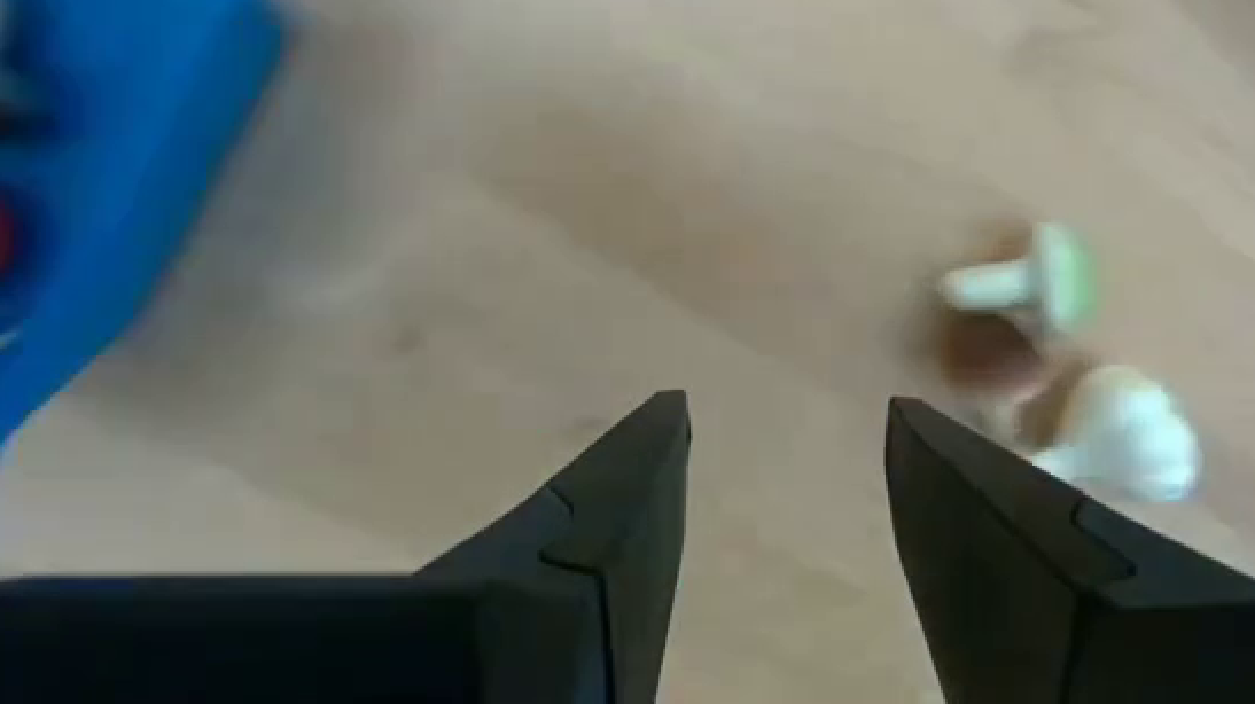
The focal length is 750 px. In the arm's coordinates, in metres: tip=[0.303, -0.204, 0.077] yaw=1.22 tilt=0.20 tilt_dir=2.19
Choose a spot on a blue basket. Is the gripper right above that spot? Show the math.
Blue basket: pixel (147, 47)
Spot straight below the gripper: (728, 305)
Offset right in the image ≈ -0.124 m
Offset up in the image ≈ 0.060 m
Image right, in the arm's axes = (cos(yaw), sin(yaw)) = (cos(1.22), sin(1.22)) = (0.344, 0.939)
Image up, in the arm's axes = (-sin(yaw), cos(yaw)) = (-0.939, 0.344)
Move = offset right × image right + offset up × image up = -0.124 × (0.344, 0.939) + 0.060 × (-0.939, 0.344) = (-0.099, -0.096) m
Goal = tip + move = (0.303, -0.204) + (-0.099, -0.096) = (0.204, -0.300) m
Distance to move = √((-0.099)² + (-0.096)²) = 0.138 m
Lined up (within 0.02 m)? 0.138 ≥ 0.02, so no
